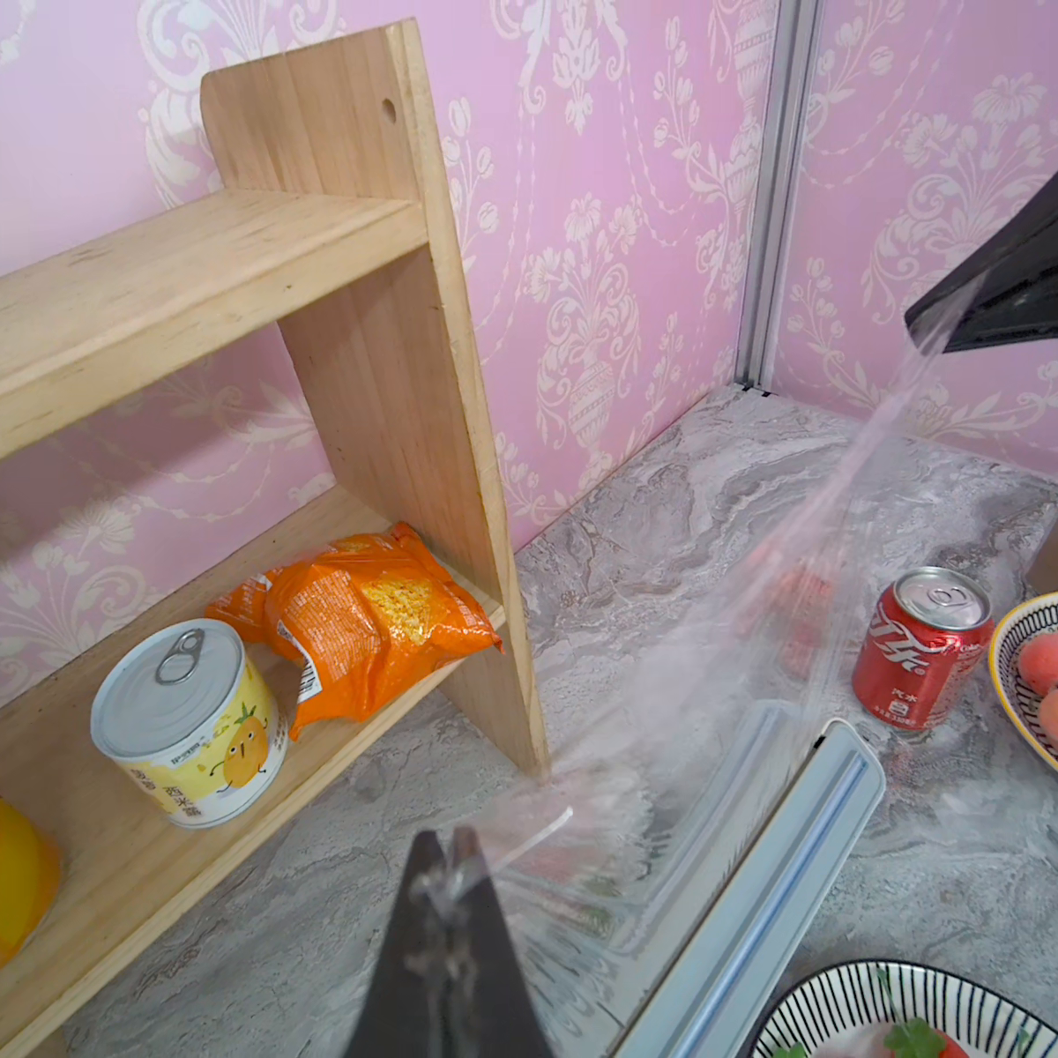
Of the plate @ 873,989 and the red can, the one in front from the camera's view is the plate.
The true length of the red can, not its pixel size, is 11.7 cm.
